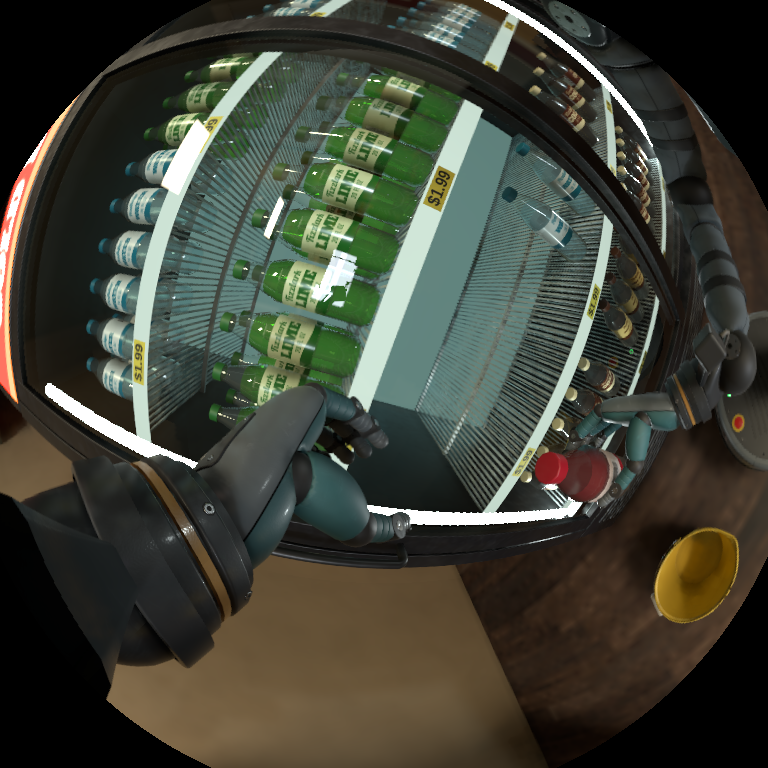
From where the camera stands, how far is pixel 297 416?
0.346ft

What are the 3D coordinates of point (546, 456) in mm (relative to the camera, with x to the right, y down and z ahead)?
(146, 65, 189)

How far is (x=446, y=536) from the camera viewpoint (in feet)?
1.12

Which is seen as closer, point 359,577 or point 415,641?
point 415,641

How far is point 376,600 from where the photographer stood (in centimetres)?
101.8

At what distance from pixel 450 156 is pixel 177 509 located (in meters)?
0.42

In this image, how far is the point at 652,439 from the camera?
43.9 centimetres

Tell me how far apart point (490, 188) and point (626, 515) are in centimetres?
142.6

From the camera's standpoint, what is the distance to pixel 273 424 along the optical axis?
94mm

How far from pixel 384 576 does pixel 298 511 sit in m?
1.55

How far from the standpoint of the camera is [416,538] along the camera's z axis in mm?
327

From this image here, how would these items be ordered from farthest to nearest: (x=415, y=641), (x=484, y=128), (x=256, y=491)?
(x=415, y=641) → (x=484, y=128) → (x=256, y=491)

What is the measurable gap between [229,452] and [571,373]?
1.726ft

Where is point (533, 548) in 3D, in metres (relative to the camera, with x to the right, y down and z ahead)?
(0.356, 0.391, 0.440)

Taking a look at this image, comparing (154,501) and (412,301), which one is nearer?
(154,501)

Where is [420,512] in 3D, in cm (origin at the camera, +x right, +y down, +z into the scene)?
(6.7, 23.5, 42.0)

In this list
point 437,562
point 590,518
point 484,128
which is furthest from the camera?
point 484,128

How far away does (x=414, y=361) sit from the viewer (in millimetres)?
952

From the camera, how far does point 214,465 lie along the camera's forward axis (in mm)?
70

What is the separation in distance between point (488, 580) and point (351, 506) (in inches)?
63.48

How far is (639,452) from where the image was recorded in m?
0.15

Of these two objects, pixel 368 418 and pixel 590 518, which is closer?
pixel 368 418

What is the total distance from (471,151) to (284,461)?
1217 millimetres
